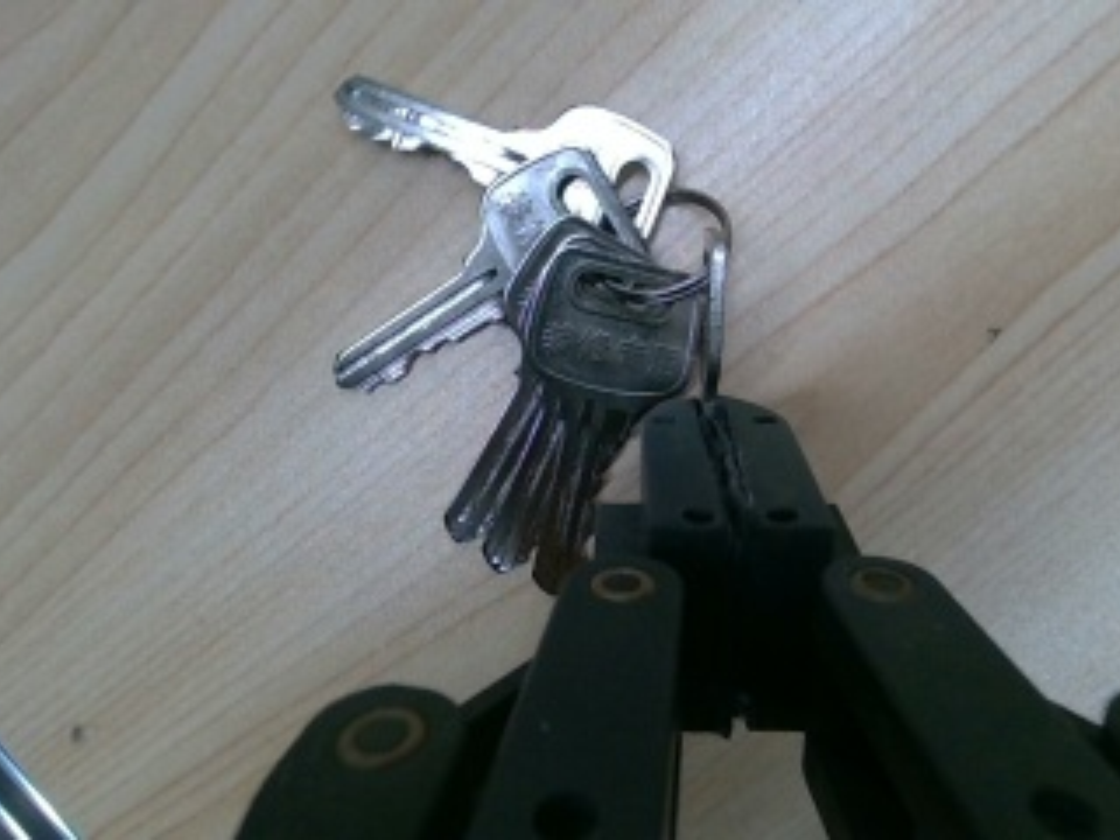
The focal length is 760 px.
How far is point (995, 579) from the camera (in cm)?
11.4
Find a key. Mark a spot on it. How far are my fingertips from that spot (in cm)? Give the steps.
Where the fingertips would meet: at (695, 470), depth ≈ 11.4 cm
Key: at (386, 113), depth ≈ 11.6 cm
Forward = object depth − fingertip depth = 11.6 − 11.4 = 0.2 cm
Right of the fingertips ≈ -4.7 cm
Down from the fingertips ≈ -5.5 cm
Total distance = √(forward² + right² + down²) = √(0.2² + (-4.7)² + (-5.5)²) = 7.2 cm
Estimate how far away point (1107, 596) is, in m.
0.11
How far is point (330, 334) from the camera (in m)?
0.12
